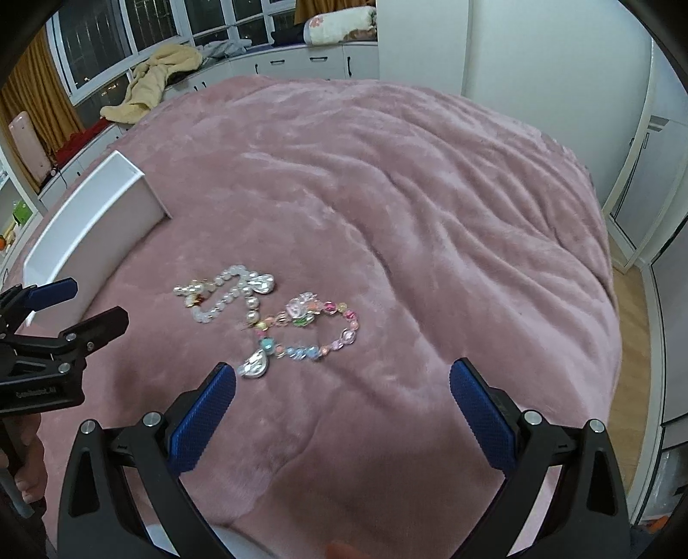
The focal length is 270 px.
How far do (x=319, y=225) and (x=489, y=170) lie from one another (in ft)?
0.792

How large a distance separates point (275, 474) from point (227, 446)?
0.044 meters

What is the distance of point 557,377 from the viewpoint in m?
0.140

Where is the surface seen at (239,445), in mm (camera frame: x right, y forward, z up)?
(-82, 167, -124)

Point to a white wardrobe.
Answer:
(646, 172)

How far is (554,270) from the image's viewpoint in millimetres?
198

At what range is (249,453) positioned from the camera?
16.4cm

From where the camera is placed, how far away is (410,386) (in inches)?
6.59

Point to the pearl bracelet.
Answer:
(224, 294)

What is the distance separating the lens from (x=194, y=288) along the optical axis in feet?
0.841

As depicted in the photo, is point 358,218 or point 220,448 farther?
point 358,218

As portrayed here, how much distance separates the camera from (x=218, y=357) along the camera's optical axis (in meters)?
0.210

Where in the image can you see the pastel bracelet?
(310,331)

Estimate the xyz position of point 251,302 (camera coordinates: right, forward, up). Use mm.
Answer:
(-87, 237, -15)

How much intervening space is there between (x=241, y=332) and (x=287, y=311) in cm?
4.8

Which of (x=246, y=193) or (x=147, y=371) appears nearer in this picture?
(x=147, y=371)

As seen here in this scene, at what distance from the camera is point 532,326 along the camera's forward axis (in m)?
0.169

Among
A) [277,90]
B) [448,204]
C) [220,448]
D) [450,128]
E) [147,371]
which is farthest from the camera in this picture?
[277,90]

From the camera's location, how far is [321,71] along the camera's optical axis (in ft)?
4.177

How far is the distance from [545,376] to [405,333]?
4.70 inches
